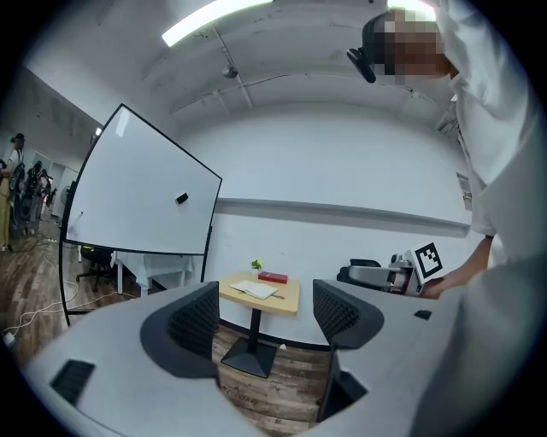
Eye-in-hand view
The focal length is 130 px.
**What's the depth to the point at column 368, row 196 in m?**
1.043 m

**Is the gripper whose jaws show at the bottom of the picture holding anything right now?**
No, its jaws are open with nothing between them.

**What is the distance between the camera and the spot @ column 255, row 290 in m?**
0.782 m

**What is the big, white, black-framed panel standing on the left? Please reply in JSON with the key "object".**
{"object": "whiteboard"}

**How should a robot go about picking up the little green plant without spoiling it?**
Grip it low down by its base and lift it gently, keeping it upright so the leaves aren't crushed.

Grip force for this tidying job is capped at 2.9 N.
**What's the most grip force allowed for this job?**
2.9 N

